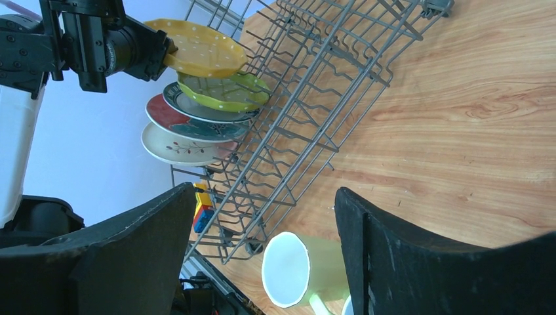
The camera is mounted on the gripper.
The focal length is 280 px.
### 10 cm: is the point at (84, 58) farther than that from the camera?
yes

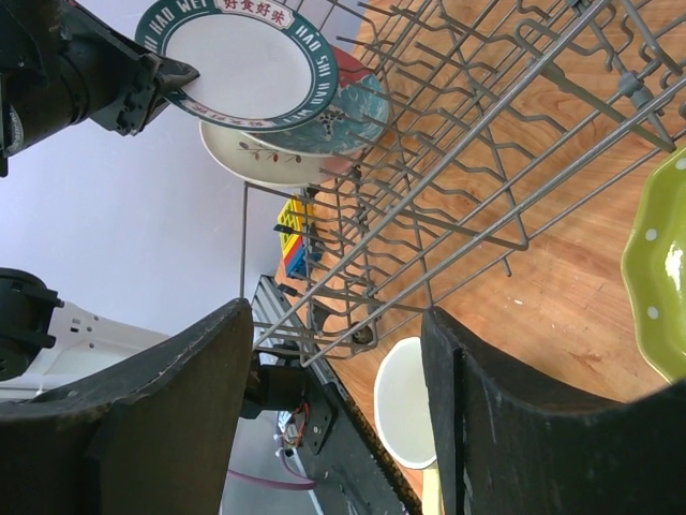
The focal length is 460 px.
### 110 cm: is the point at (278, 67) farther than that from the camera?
no

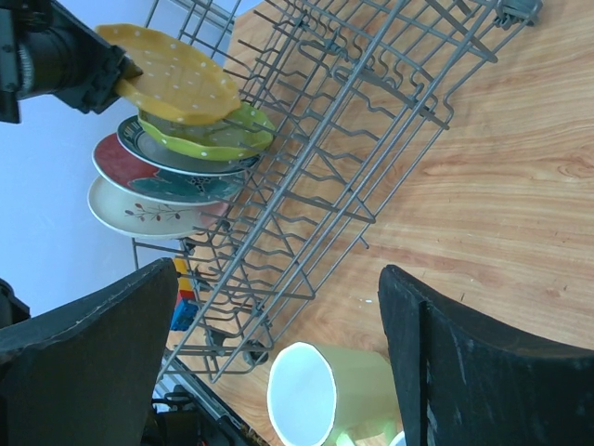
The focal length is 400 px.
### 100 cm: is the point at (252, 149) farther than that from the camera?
no

